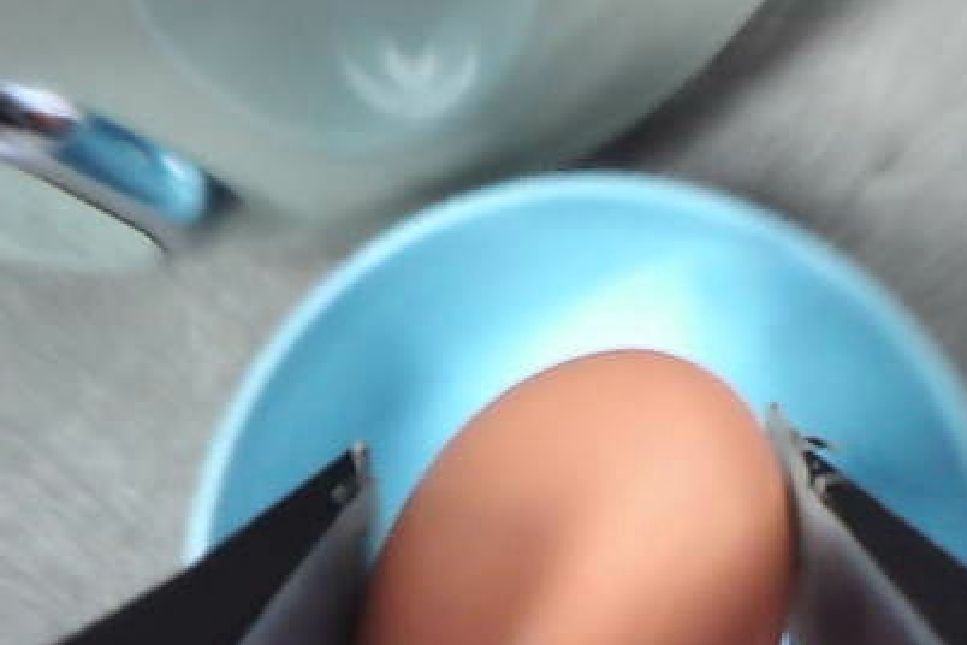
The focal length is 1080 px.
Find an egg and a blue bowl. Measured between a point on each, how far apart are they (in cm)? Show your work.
Egg: pixel (583, 578), depth ~ 9.8 cm
Blue bowl: pixel (518, 277), depth ~ 19.1 cm
Gap in the image plane ~ 2.8 cm
Depth gap = 19.1 - 9.8 = 9.3 cm
Total distance = sqrt(gap in the image plane**2 + depth gap**2) = sqrt(2.8**2 + 9.3**2) = 9.7 cm
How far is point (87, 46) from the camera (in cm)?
12.0
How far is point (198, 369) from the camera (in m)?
0.234
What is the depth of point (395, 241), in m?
0.175
